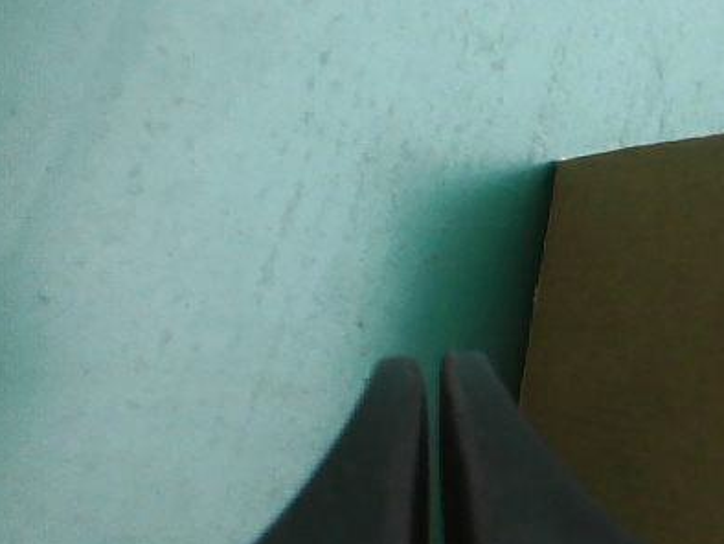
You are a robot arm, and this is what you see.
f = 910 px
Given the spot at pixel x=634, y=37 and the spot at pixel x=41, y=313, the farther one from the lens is the spot at pixel x=634, y=37.
